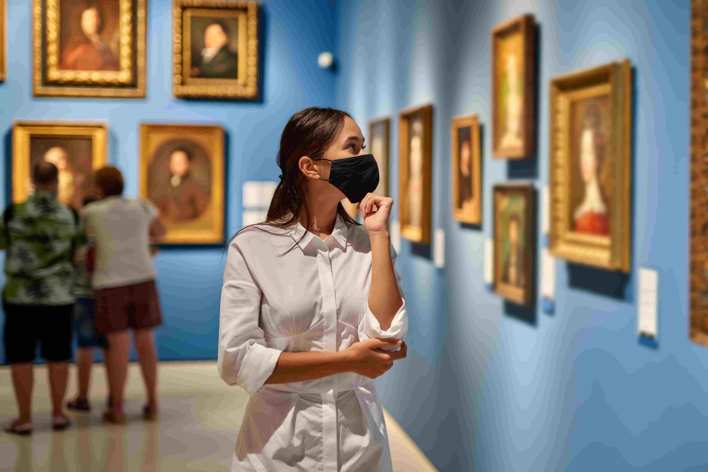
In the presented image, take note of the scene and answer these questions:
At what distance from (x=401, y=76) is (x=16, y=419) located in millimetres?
4116

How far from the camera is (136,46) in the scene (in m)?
8.58

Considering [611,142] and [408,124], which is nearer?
[611,142]

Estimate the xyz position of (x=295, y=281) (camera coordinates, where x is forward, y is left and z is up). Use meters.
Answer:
(1.98, 0.15, -0.12)

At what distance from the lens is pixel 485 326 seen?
4.25m

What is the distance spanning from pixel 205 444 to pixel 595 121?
13.5 feet

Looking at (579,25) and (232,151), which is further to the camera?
(232,151)

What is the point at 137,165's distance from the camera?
28.4ft

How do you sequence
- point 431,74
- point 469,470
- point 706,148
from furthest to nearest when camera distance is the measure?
point 431,74 > point 469,470 > point 706,148

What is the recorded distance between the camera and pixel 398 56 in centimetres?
621

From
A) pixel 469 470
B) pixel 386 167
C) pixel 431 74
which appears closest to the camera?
pixel 469 470

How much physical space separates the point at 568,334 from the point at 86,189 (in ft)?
21.6

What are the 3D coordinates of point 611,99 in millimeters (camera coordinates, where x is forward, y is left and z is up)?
(2766, -925, 491)

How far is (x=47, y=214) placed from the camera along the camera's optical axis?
5.84 meters

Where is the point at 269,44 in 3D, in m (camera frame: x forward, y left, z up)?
(8.88, 0.98, 2.21)

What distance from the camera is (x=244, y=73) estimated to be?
8766mm

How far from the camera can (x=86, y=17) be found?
27.8 feet

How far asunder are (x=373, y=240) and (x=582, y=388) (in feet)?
5.09

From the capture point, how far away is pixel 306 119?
2.02m

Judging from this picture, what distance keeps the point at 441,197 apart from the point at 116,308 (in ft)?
9.37

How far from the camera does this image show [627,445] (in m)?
2.73

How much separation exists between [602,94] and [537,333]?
119 centimetres

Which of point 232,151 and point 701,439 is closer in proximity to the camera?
point 701,439
